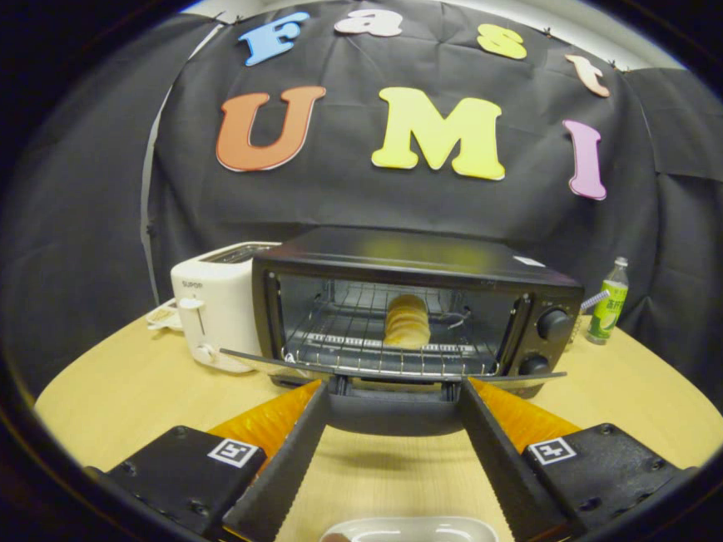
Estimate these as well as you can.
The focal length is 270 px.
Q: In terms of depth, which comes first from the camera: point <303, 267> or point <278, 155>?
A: point <303, 267>
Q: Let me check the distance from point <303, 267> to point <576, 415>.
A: about 36.9 cm
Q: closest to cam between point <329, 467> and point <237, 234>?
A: point <329, 467>
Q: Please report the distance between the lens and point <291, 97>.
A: about 59.9 cm
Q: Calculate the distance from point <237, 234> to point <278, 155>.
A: about 25.6 cm
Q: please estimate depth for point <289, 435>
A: about 8.6 cm
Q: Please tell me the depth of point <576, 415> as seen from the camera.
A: about 20.6 cm
